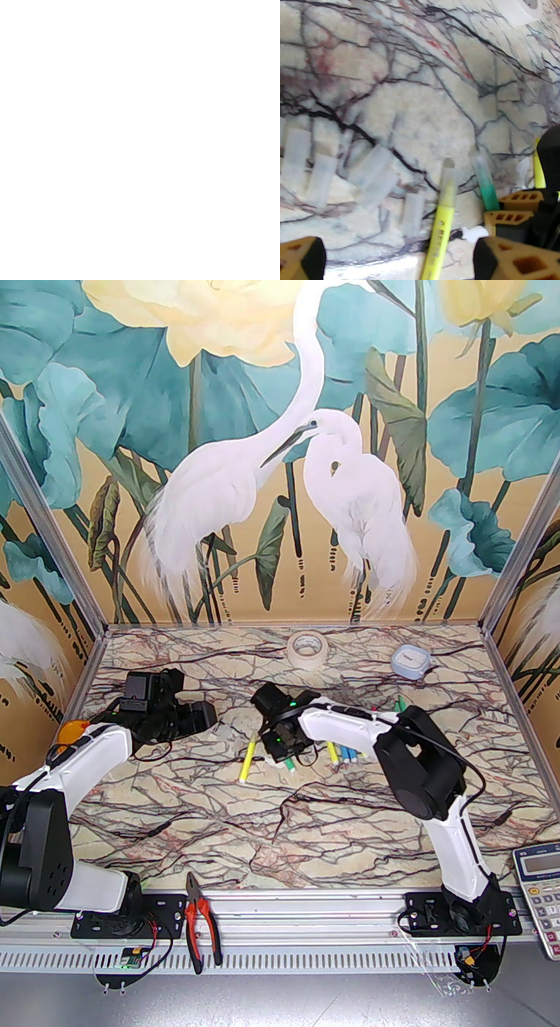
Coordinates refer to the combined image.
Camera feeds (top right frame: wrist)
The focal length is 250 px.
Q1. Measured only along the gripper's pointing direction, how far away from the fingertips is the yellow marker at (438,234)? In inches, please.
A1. approximately 3.0 inches

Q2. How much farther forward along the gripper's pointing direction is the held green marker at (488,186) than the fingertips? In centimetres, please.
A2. approximately 12.4 centimetres

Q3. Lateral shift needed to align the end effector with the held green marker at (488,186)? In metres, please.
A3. 0.103 metres to the right

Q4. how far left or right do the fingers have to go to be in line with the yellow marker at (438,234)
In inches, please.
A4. 1.7 inches to the right

